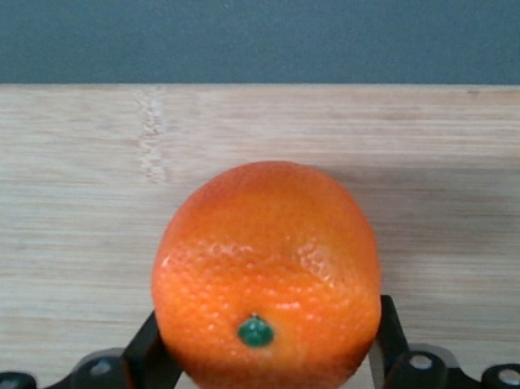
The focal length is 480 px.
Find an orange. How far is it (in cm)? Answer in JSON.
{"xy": [267, 288], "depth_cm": 11.8}
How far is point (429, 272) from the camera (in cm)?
17.2
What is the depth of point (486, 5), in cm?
16.6
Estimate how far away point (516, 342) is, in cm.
17.4
